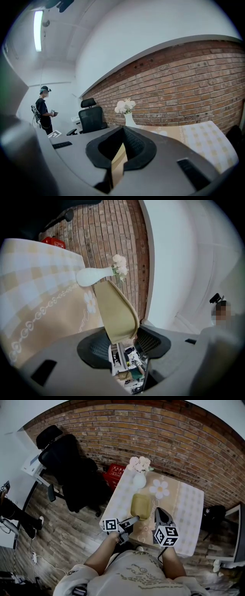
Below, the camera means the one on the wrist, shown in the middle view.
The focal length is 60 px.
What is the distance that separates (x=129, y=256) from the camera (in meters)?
0.58

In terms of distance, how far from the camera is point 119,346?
107.3 cm

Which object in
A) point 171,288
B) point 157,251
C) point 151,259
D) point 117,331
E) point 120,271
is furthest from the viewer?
point 171,288

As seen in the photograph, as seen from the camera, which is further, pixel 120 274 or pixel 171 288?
pixel 171 288

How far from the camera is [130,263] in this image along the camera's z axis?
618 millimetres

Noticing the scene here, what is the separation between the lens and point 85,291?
359mm

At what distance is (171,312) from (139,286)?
1.35m

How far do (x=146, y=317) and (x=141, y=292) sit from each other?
0.56 meters

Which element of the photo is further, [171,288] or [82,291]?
[171,288]

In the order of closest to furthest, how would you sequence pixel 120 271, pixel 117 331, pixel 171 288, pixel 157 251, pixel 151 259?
pixel 117 331
pixel 120 271
pixel 157 251
pixel 151 259
pixel 171 288

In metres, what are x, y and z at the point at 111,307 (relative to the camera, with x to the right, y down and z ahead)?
(-0.018, 0.016, 0.092)

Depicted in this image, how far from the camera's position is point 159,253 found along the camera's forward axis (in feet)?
1.60

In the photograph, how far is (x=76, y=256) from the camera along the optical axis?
0.27 meters

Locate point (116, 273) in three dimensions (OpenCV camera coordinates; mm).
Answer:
(-34, -135, 313)

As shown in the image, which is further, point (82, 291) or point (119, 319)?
point (82, 291)

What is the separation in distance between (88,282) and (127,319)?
1.017 ft

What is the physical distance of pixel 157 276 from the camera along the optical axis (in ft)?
2.06

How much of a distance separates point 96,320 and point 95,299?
19.9cm

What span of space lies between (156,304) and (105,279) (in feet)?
2.81

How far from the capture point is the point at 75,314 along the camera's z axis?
20.4 cm

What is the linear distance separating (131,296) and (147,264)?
1.644 feet

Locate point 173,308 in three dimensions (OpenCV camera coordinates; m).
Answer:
(1.329, 0.289, 1.207)

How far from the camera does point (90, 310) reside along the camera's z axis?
1.207 ft
